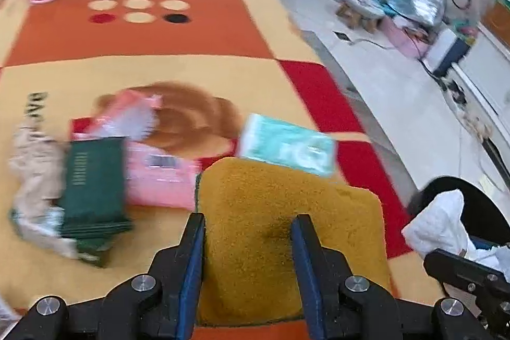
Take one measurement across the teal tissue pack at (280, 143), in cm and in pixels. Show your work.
True span ≈ 8.2 cm
Edges: (241, 134), (336, 156)
Span in the image = √((336 − 241)² + (156 − 134)²) = 98 px
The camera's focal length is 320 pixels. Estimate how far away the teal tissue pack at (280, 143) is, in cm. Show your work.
Depth = focal length × true span ÷ span in the image = 320 × 8.2 ÷ 98 = 26.8 cm
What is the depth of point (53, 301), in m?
0.068
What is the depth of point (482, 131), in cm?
136.9
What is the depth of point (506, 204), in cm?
112.3
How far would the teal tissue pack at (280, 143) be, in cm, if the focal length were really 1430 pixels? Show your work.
Depth = focal length × true span ÷ span in the image = 1430 × 8.2 ÷ 98 = 119.7 cm
